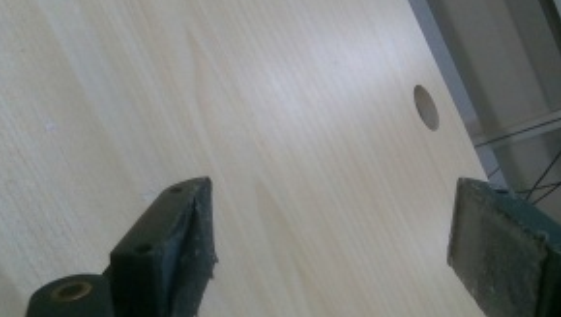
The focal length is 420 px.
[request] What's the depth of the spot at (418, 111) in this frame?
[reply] 41.8 centimeters
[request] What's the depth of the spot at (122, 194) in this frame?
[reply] 17.3 centimeters
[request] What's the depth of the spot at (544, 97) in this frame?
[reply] 155.2 centimeters
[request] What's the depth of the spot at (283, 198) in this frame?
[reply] 24.0 centimeters
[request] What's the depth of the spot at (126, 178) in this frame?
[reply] 17.7 centimeters
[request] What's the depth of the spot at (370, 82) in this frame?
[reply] 35.9 centimeters
